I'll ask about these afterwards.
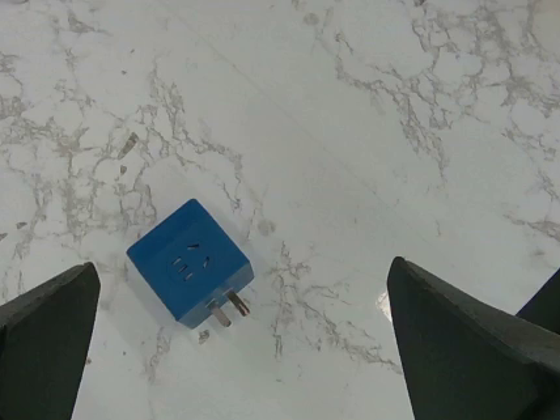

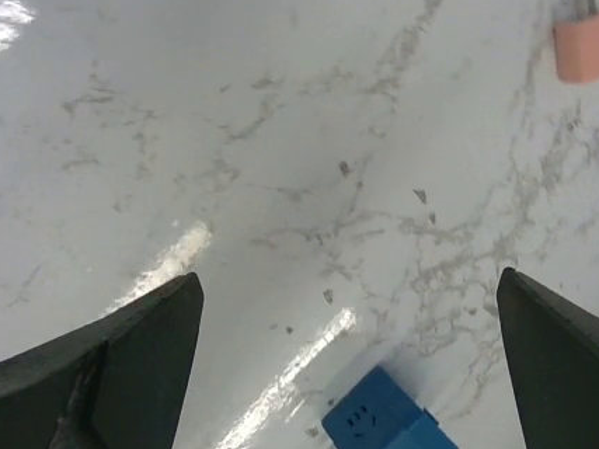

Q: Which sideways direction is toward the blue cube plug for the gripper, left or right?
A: right
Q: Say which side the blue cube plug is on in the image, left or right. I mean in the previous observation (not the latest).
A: left
